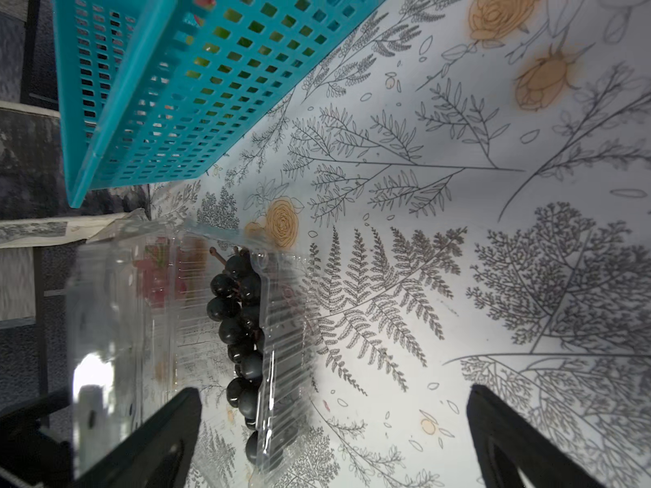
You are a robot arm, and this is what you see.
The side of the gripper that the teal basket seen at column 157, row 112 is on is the left.
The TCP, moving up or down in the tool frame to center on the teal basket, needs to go 81 mm up.
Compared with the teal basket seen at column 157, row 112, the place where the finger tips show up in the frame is lower.
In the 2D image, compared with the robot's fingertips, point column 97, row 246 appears higher.
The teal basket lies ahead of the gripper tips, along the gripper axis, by 129 mm.
